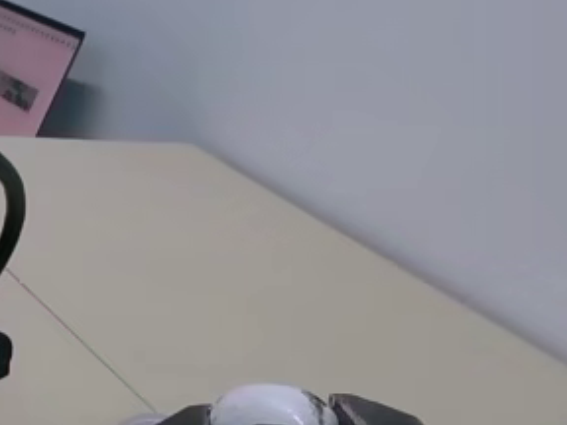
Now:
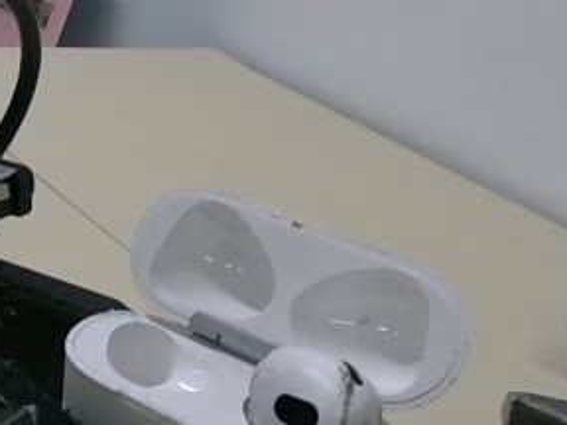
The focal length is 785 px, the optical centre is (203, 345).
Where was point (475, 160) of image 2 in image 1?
[441, 270]
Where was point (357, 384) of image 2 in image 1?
moved
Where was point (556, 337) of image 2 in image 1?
out of view
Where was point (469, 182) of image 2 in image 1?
[434, 291]
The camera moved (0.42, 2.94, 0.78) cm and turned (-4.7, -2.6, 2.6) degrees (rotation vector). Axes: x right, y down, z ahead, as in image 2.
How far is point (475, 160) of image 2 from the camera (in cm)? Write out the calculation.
Match in image 1: (441, 270)
Lens distortion: small
With the camera's turn undone = (441, 270) rotated by (4.7, 2.6, -2.6) degrees = (478, 191)
Disparity in y = 191 − 160 = 31 px
Pixels from centre = 191 − 345 = -154 px
Depth = (focal length × move down − pixels from centre × move ahead) ÷ disparity = (785 × 2.94 − (-154) × 0.78) ÷ 31 = (2307.9 − (-120.12)) ÷ 31 = 2428.02 ÷ 31 = 78.3 cm
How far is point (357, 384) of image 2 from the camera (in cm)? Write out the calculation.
Match in image 1: it moved, so can't triangulate
Estimated depth ≈ 9.8 cm
